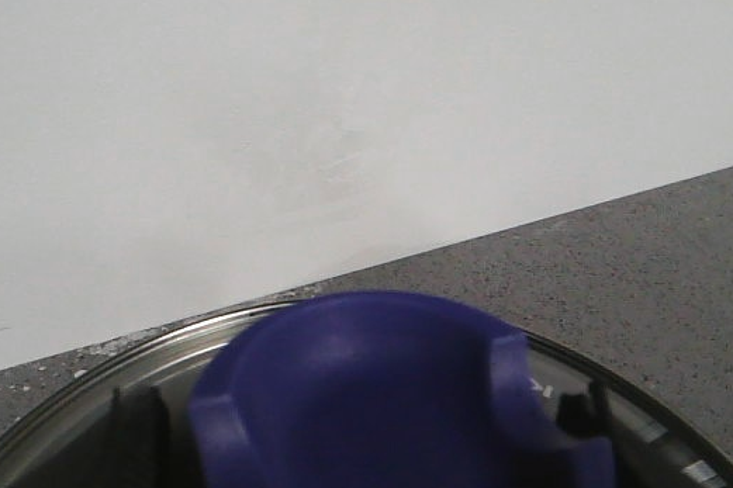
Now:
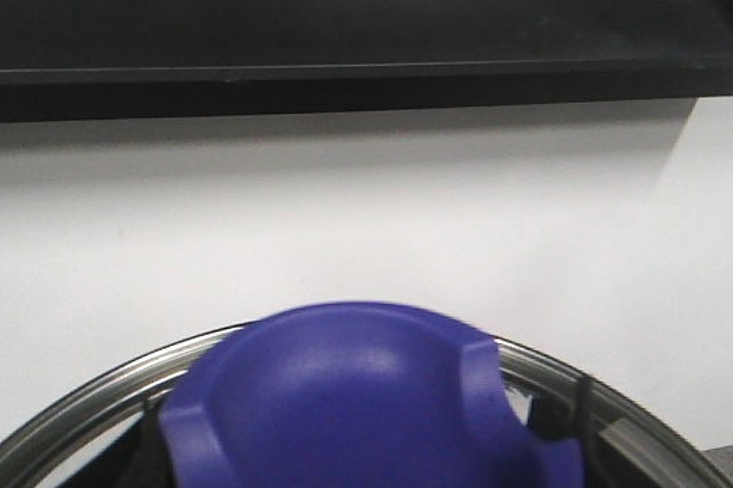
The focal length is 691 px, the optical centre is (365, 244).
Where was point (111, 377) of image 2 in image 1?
moved
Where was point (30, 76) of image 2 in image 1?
out of view
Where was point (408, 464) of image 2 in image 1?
moved
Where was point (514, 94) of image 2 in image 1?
out of view
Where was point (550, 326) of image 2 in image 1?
[372, 67]
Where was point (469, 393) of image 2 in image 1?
moved
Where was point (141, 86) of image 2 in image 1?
out of view
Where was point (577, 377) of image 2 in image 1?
moved
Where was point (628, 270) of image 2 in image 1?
out of view
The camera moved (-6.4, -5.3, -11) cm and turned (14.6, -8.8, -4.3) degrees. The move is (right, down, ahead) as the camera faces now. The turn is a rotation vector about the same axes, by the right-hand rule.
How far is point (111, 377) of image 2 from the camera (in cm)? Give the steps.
Same point in image 1: it moved, so can't triangulate
Depth ≈ 17.4 cm
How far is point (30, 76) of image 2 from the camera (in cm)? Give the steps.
Same point in image 1: out of view, so can't triangulate
Depth ≈ 28.5 cm
